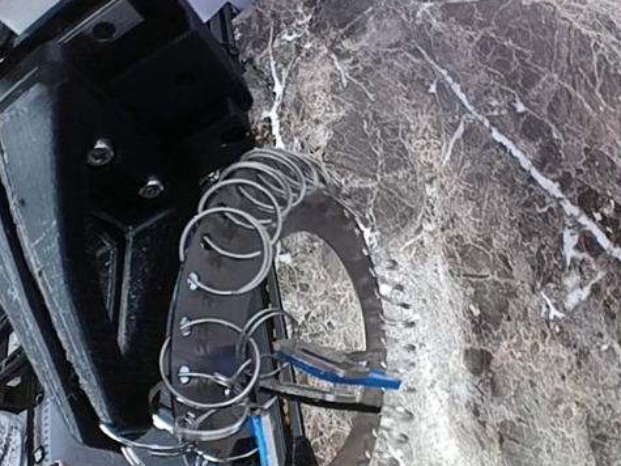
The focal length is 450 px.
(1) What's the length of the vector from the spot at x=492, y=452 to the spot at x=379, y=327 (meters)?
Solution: Around 0.105 meters
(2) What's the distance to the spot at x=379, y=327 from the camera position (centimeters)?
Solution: Around 27.7 centimeters
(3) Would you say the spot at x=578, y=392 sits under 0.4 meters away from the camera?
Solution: Yes
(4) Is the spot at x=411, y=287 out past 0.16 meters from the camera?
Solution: Yes
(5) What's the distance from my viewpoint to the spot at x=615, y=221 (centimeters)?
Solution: Around 20.6 centimeters
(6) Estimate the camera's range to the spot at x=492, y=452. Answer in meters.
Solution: Around 0.210 meters
